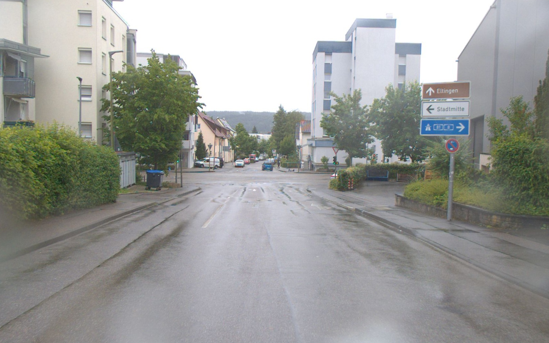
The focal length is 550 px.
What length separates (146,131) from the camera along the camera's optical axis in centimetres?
4263

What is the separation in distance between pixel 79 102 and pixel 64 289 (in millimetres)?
37795

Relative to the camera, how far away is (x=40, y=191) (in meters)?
14.4

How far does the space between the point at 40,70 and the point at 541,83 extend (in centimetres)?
3669

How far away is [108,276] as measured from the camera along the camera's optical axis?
792 centimetres

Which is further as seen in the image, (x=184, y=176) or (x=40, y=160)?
(x=184, y=176)

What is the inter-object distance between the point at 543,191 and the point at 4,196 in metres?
13.4

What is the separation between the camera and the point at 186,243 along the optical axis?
1155 centimetres

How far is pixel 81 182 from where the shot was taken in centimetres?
1791

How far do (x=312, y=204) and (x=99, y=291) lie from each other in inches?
760

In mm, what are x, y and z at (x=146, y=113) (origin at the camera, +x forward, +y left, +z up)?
(40588, 9504, 4146)

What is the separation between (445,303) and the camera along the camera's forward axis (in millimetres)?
16990

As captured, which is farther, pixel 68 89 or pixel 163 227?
pixel 68 89

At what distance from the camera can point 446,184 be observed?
66.4 feet

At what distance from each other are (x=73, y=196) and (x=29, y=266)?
30.0 feet

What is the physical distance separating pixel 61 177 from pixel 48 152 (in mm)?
1545

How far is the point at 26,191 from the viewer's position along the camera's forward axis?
14.0 meters

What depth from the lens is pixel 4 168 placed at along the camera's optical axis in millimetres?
12437

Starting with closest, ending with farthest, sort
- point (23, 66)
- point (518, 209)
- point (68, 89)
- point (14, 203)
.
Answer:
point (14, 203)
point (518, 209)
point (23, 66)
point (68, 89)

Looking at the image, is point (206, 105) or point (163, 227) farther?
point (206, 105)

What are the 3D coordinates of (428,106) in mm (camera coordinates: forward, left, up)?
(17171, -4842, 1931)

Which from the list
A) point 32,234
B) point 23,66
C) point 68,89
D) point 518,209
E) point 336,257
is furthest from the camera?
point 68,89

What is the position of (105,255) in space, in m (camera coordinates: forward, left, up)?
(9.77, 3.02, -1.44)
